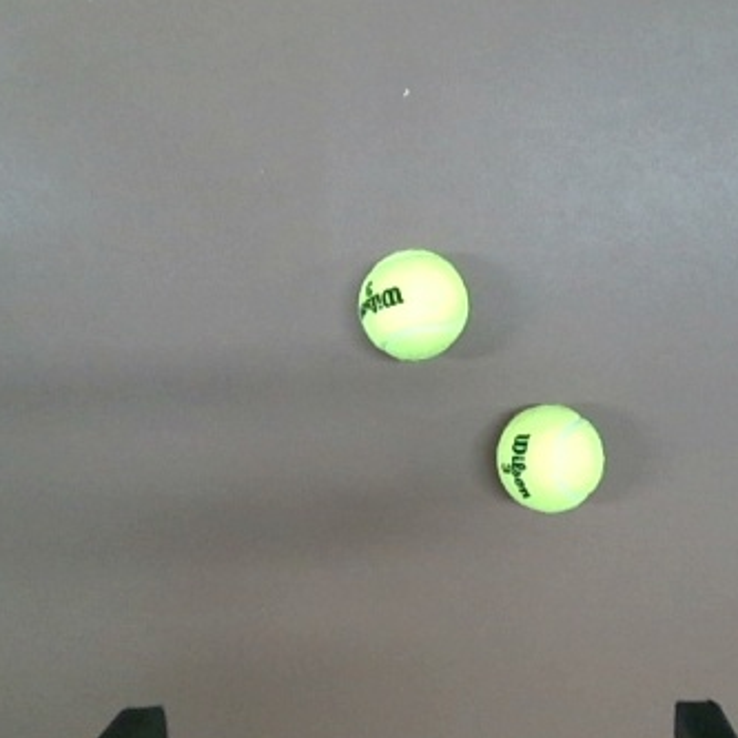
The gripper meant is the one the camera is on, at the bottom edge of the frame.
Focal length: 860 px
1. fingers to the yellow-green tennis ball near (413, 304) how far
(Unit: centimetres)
Around 36.4 centimetres to the yellow-green tennis ball near (413, 304).
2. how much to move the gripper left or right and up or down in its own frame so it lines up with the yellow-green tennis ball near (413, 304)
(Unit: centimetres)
To line the gripper up with the yellow-green tennis ball near (413, 304) in its own frame, it should move 2.4 centimetres to the left and 8.0 centimetres up.
